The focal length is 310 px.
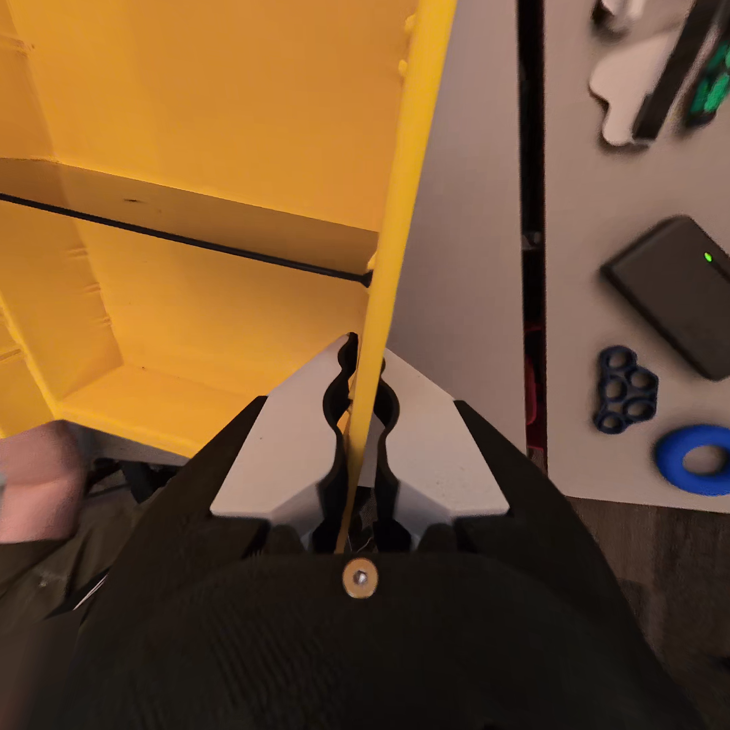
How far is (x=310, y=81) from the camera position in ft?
0.42

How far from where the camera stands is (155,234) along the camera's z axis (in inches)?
4.50

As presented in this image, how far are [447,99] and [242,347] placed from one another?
0.844 feet

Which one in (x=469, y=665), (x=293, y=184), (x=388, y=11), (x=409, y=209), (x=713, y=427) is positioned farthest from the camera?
(x=713, y=427)

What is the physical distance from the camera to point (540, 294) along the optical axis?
0.989 ft

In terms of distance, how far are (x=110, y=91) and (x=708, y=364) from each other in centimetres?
42.9

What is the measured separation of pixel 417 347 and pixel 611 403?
0.19 m

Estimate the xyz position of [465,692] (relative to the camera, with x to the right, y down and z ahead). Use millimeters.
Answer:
(13, 42, 39)

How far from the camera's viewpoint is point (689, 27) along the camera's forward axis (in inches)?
7.76

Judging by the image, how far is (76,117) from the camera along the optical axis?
153 mm

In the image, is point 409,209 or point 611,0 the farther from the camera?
point 611,0

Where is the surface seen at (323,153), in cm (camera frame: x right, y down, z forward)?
(-1.9, -9.6, 13.9)

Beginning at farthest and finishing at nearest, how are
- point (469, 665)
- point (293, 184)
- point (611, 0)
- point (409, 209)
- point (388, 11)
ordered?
point (611, 0), point (293, 184), point (388, 11), point (409, 209), point (469, 665)

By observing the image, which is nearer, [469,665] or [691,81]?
[469,665]

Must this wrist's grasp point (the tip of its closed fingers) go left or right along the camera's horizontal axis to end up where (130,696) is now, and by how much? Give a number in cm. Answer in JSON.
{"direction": "left", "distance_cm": 2.8}

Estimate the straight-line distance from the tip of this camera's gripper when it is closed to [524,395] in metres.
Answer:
0.21

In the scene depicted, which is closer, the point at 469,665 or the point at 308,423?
the point at 469,665

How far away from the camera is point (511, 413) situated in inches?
11.94

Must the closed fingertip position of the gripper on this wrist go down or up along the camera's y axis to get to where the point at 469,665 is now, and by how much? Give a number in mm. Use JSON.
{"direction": "down", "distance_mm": 52}

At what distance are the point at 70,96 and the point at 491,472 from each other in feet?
0.80

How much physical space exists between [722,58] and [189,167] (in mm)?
341

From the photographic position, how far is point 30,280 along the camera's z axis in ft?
0.57

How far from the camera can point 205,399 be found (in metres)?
0.22

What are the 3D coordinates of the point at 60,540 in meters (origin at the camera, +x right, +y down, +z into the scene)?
(-0.514, 0.297, 0.517)

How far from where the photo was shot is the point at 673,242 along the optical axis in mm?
233

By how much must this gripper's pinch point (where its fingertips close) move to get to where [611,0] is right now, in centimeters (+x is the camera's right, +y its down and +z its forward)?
(17.3, -24.1, 5.8)

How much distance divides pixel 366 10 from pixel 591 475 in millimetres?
401
